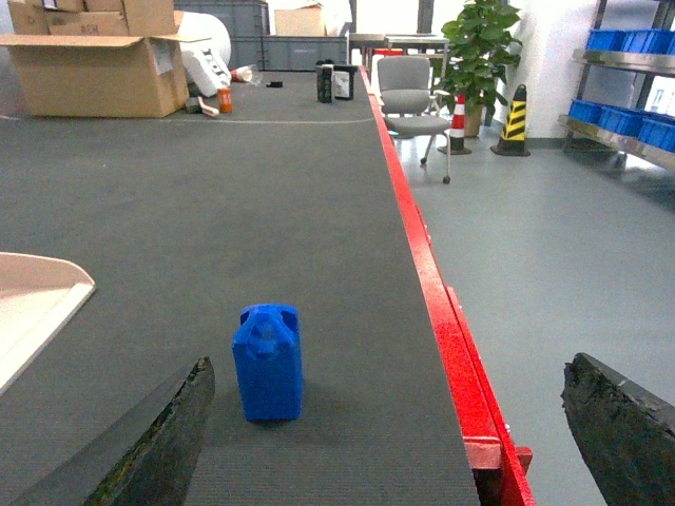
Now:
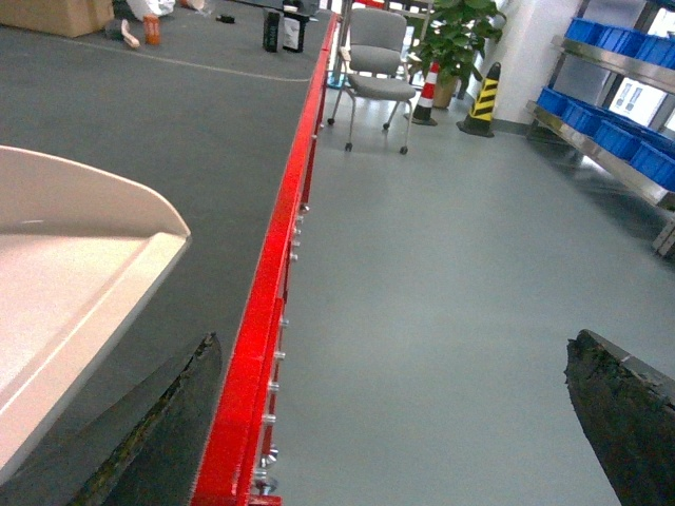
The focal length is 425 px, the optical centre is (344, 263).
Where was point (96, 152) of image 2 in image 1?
[225, 197]
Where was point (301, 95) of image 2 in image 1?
[373, 131]
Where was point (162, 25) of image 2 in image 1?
[230, 96]
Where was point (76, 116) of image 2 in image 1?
[195, 173]
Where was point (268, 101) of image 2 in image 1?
[347, 140]
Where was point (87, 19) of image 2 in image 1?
[171, 100]
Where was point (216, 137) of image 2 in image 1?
[318, 173]
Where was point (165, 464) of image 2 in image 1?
on the gripper
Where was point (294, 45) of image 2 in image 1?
[346, 94]
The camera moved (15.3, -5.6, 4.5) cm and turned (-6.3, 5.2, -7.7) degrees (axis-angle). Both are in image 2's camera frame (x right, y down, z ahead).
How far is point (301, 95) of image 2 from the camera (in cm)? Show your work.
Match in image 1: (373, 131)
Lens distortion: small
With the camera's turn undone = (373, 131) rotated by (6.3, -5.2, 7.7) degrees = (356, 81)
Shift in x = 356 - 301 = 55 px
Pixels from centre = 356 - 344 = 12 px
Depth = (focal length * move right - pixels from centre * move ahead) / shift = (425 * 15.3 - 12 * 4.5) / 55 = (6502.5 - 54) / 55 = 6448.5 / 55 = 117.2 cm
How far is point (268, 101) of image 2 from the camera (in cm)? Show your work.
Match in image 1: (347, 140)
Lens distortion: small
With the camera's turn undone = (347, 140) rotated by (6.3, -5.2, 7.7) degrees = (328, 86)
Shift in x = 328 - 268 = 60 px
Pixels from centre = 328 - 344 = -16 px
Depth = (focal length * move right - pixels from centre * move ahead) / shift = (425 * 15.3 - (-16) * 4.5) / 60 = (6502.5 - (-72)) / 60 = 6574.5 / 60 = 109.6 cm
